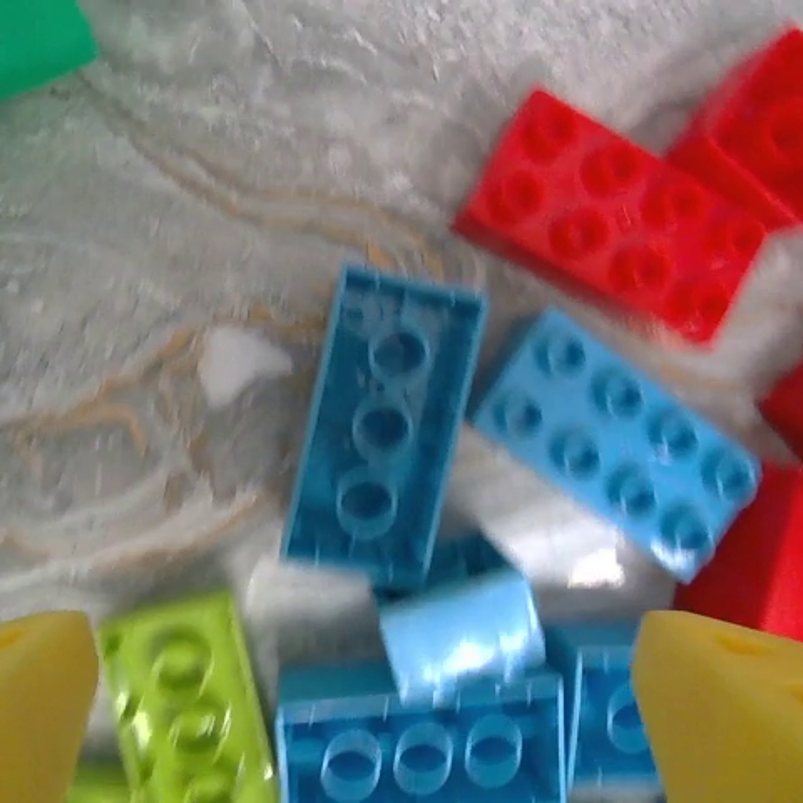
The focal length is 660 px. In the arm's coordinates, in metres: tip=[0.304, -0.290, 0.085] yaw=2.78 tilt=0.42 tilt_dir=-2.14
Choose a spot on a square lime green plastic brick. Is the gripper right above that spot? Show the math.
Square lime green plastic brick: at (176, 659)
Spot straight below the gripper: (343, 561)
Offset right in the image ≈ -0.038 m
Offset up in the image ≈ -0.026 m
Image right, in the arm's axes = (cos(yaw), sin(yaw)) = (cos(2.78), sin(2.78)) = (-0.935, 0.354)
Image up, in the arm's axes = (-sin(yaw), cos(yaw)) = (-0.354, -0.935)
Move = offset right * image right + offset up * image up = -0.038 * (-0.935, 0.354) + (-0.026) * (-0.354, -0.935) = (0.045, 0.011) m
New position = tip + move = (0.304, -0.290) + (0.045, 0.011) = (0.349, -0.279) m
Distance to move = sqrt(0.045^2 + 0.011^2) = 0.046 m
Lined up (within 0.02 m)? 0.046 >= 0.02, so no
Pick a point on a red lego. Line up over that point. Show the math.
Red lego: at (571, 201)
Spot straight below the gripper: (343, 561)
Offset right in the image ≈ 0.050 m
Offset up in the image ≈ 0.077 m
Image right, in the arm's axes = (cos(yaw), sin(yaw)) = (cos(2.78), sin(2.78)) = (-0.935, 0.354)
Image up, in the arm's axes = (-sin(yaw), cos(yaw)) = (-0.354, -0.935)
Move = offset right * image right + offset up * image up = 0.050 * (-0.935, 0.354) + 0.077 * (-0.354, -0.935) = (-0.074, -0.054) m
New position = tip + move = (0.304, -0.290) + (-0.074, -0.054) = (0.230, -0.344) m
Distance to move = sqrt((-0.074)^2 + (-0.054)^2) = 0.092 m
Already lined up (within 0.02 m)? 0.092 >= 0.02, so no
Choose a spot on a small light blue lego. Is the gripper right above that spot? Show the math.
Small light blue lego: at (608, 435)
Spot straight below the gripper: (343, 561)
Offset right in the image ≈ 0.059 m
Offset up in the image ≈ 0.025 m
Image right, in the arm's axes = (cos(yaw), sin(yaw)) = (cos(2.78), sin(2.78)) = (-0.935, 0.354)
Image up, in the arm's axes = (-sin(yaw), cos(yaw)) = (-0.354, -0.935)
Move = offset right * image right + offset up * image up = 0.059 * (-0.935, 0.354) + 0.025 * (-0.354, -0.935) = (-0.064, -0.002) m
New position = tip + move = (0.304, -0.290) + (-0.064, -0.002) = (0.240, -0.292) m
Distance to move = sqrt((-0.064)^2 + (-0.002)^2) = 0.064 m
Lined up (within 0.02 m)? 0.064 >= 0.02, so no
